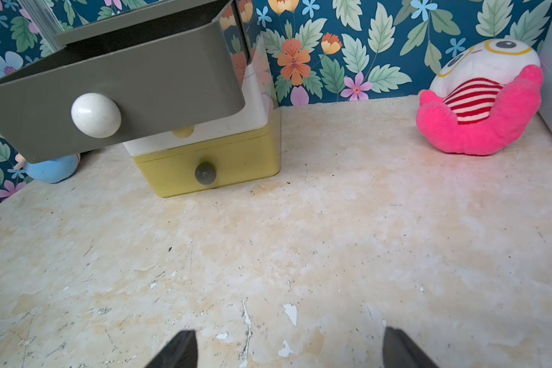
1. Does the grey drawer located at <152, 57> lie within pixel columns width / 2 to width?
no
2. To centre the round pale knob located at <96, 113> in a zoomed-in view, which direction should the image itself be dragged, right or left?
right
